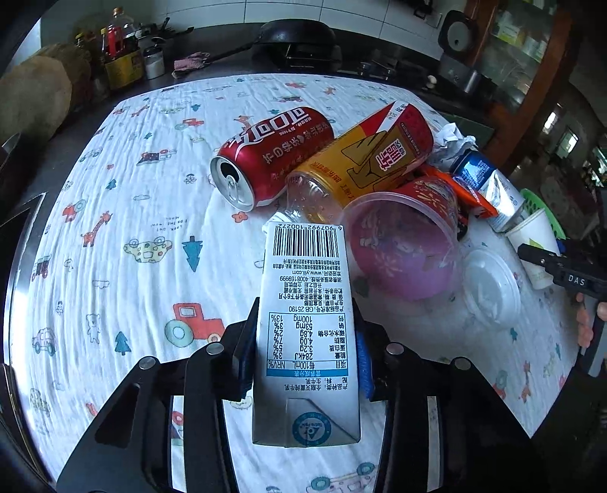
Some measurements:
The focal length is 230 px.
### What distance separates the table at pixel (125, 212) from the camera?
Somewhere near 18.8 cm.

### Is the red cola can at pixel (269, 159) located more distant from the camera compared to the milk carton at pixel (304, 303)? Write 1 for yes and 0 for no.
1

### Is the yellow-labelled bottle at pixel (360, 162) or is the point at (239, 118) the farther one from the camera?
the point at (239, 118)

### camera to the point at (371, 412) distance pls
Around 12.7 cm.

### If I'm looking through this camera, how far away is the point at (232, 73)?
The depth is 46.0 cm.

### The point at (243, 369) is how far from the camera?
The point at (243, 369) sits about 6.8 cm away.

